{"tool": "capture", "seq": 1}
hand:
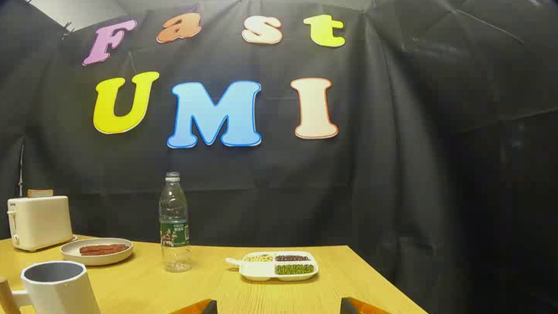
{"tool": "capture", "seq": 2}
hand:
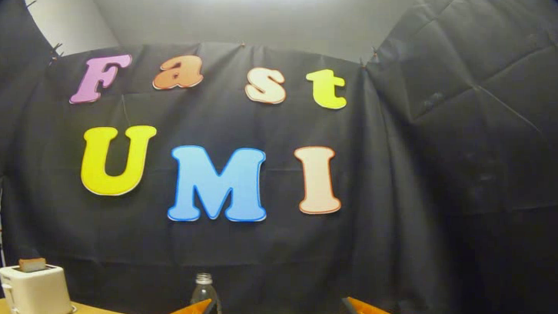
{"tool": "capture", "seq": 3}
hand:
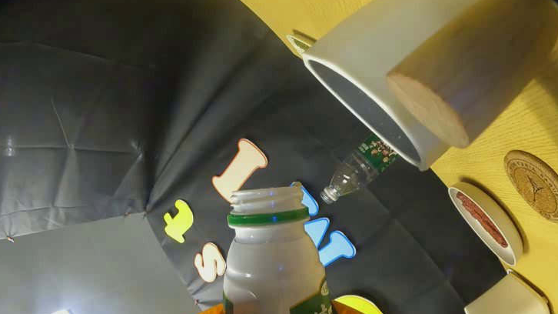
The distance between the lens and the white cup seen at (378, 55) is 78 millimeters.
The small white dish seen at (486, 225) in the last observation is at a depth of 337 millimeters.
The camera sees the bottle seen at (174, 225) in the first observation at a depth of 463 millimeters.
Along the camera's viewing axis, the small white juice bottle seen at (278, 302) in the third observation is 86 millimeters out.
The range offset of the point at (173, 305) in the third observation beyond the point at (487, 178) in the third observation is 864 millimeters.
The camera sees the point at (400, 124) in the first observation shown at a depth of 801 millimeters.
